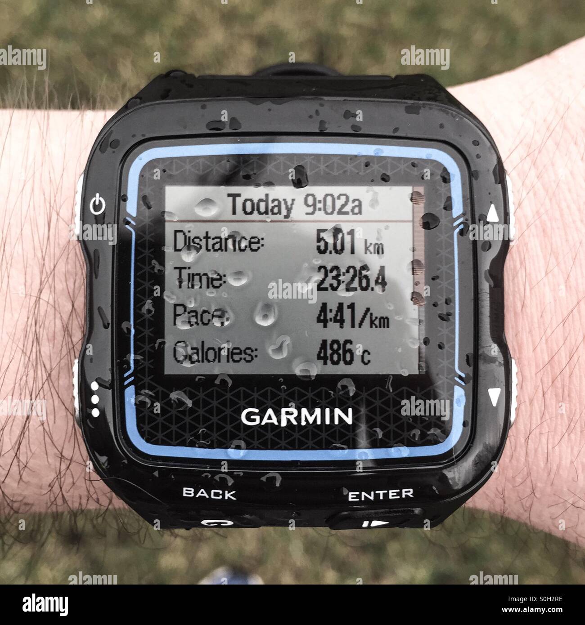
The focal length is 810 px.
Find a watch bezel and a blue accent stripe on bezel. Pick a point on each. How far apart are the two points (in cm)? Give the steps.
Watch bezel: at (298, 125), depth ≈ 9.0 cm
Blue accent stripe on bezel: at (291, 149), depth ≈ 9.0 cm
Gap in the image plane ≈ 0.3 cm
Depth gap = 9.0 - 9.0 = 0.0 cm
Distance = √(gap in the image plane² + depth gap²) = √(0.3² + 0.0²) = 0.3 cm
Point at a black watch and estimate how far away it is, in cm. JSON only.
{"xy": [296, 301], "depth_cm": 9.0}
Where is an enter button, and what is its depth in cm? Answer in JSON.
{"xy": [377, 519], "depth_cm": 9.1}
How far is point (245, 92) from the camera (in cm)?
9.1
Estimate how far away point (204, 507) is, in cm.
9.1
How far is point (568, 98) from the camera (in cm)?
10.9
